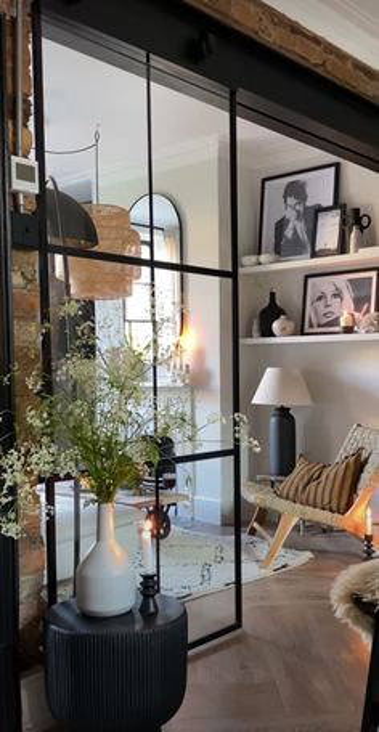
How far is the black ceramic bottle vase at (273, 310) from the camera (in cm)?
512.1
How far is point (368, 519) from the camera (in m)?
3.854
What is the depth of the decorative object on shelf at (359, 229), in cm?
465.2
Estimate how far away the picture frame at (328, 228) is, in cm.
480.9
